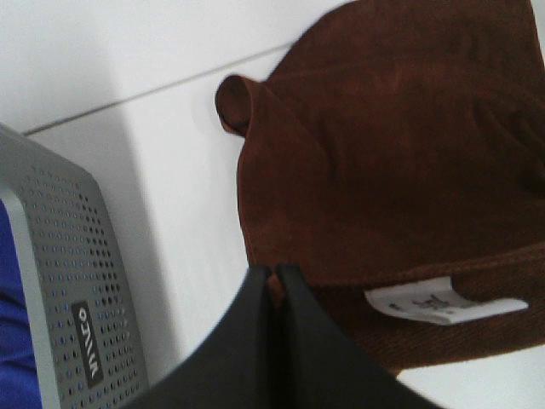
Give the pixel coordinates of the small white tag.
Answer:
[443,302]

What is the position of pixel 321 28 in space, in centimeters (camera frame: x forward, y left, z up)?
(43.4, -5.2, 16.1)

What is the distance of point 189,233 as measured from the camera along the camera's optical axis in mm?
403

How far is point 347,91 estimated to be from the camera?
0.414 metres

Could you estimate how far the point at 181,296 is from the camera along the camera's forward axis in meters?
0.391

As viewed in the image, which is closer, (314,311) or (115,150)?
(314,311)

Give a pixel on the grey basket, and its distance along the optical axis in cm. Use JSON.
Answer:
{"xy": [68, 281], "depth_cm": 27.8}

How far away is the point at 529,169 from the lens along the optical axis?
1.238ft

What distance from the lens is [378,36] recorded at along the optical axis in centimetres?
42.7

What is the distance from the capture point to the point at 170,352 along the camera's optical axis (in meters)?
0.382

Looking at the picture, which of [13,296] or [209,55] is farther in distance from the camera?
[209,55]

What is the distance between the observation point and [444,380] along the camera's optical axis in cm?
35.7

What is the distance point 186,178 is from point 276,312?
32.7 centimetres

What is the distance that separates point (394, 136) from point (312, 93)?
91 millimetres

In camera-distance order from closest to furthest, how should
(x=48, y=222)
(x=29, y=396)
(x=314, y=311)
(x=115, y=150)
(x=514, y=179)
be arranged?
(x=314, y=311) < (x=48, y=222) < (x=29, y=396) < (x=514, y=179) < (x=115, y=150)

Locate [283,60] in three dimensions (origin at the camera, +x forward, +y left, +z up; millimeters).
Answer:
(429, -13, 128)

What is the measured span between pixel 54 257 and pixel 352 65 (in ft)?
1.030

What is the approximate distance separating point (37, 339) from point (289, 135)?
25.6cm

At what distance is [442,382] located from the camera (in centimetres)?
35.7
